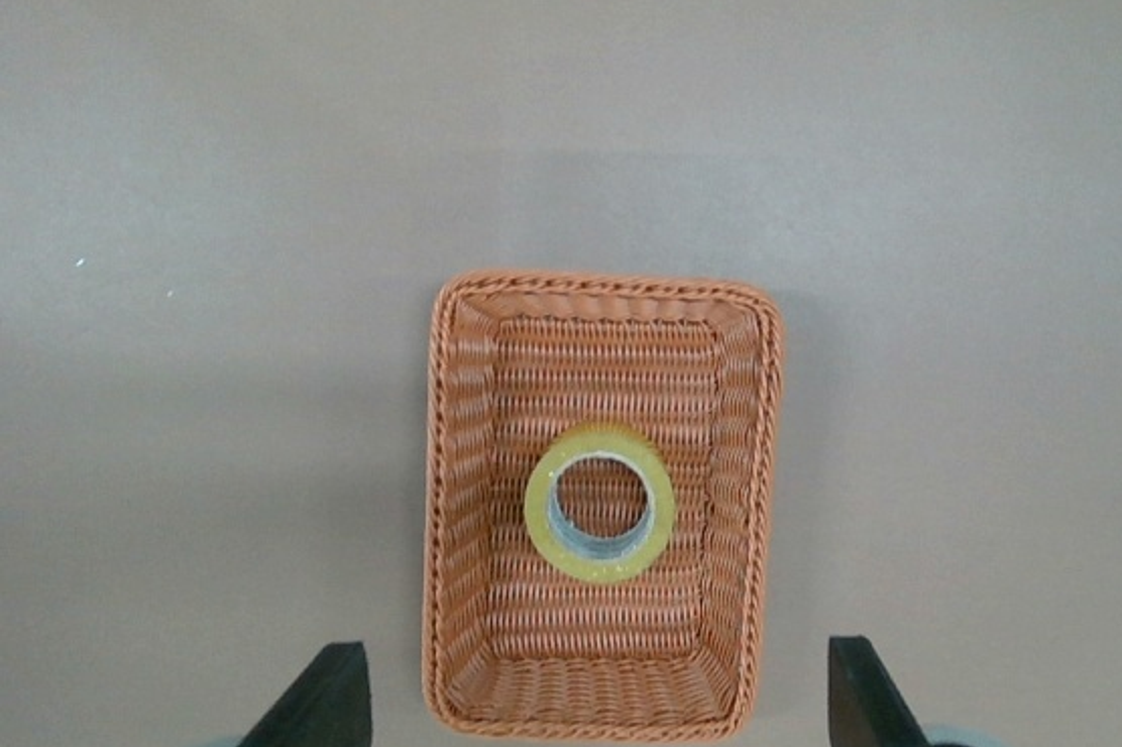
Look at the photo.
Question: The orange basket at (535, 653) width?
A. 36.8 centimeters B. 24.2 centimeters C. 15.9 centimeters
Answer: B. 24.2 centimeters

Question: What distance separates the tape at (590, 558) from the camera?
A. 33.0 centimeters B. 58.3 centimeters
Answer: B. 58.3 centimeters

Question: the tape at (590, 558), width
A. 3.0 centimeters B. 1.5 centimeters C. 10.9 centimeters D. 5.7 centimeters
Answer: C. 10.9 centimeters

